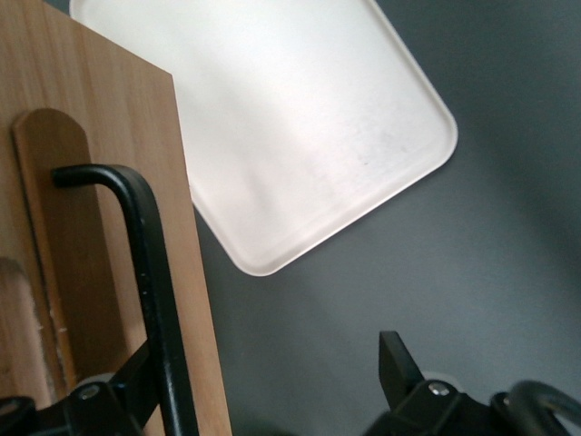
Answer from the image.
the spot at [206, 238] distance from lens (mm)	410
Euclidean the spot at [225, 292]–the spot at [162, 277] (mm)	304
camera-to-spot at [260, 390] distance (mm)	428
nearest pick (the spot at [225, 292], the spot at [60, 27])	spot at [60, 27]
